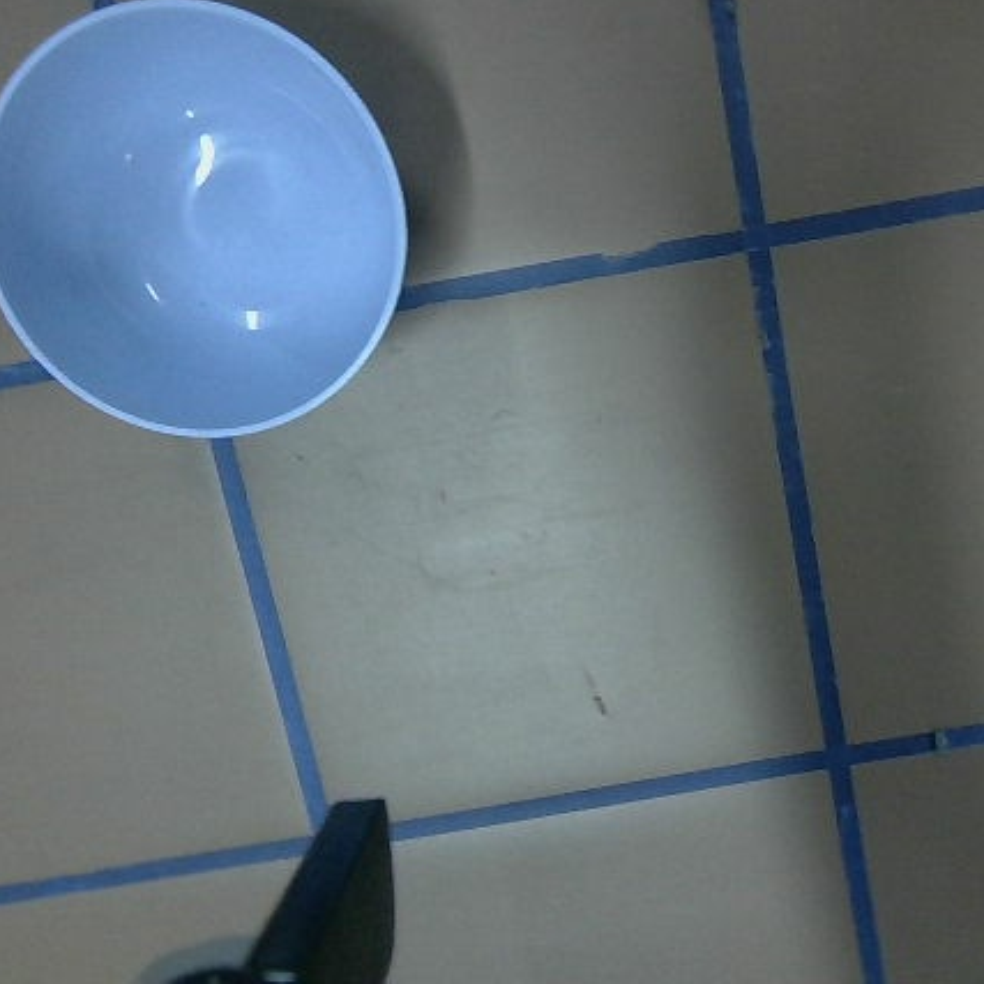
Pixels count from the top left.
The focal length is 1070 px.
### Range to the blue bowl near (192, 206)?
42.4cm

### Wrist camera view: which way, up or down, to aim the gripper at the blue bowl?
Up

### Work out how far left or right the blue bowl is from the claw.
18.7cm left

